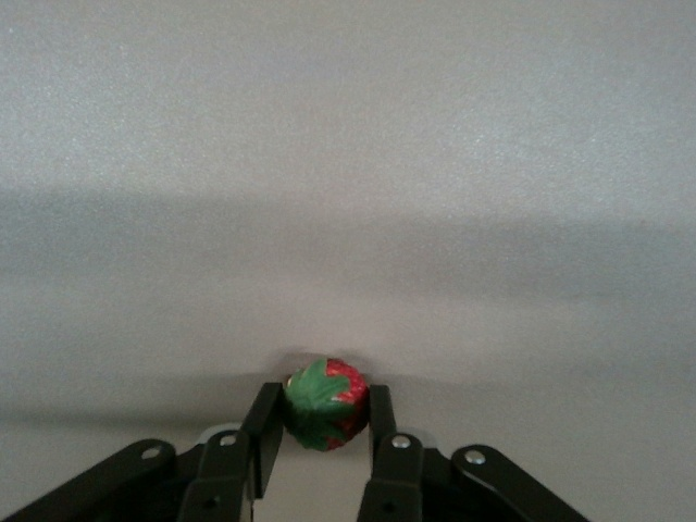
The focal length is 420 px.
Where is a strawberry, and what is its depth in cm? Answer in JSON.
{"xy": [327, 392], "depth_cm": 14.5}
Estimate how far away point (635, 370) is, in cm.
16.9
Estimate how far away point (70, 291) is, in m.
0.15
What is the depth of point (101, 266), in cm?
15.1
